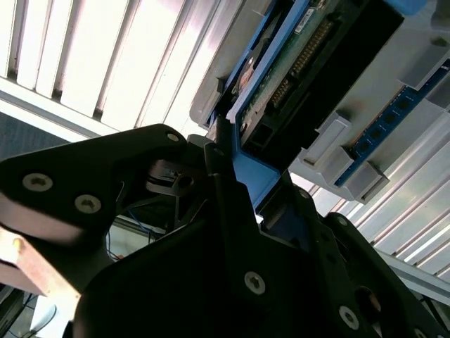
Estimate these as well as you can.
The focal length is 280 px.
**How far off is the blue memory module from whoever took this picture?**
Estimated at 23.4 cm.

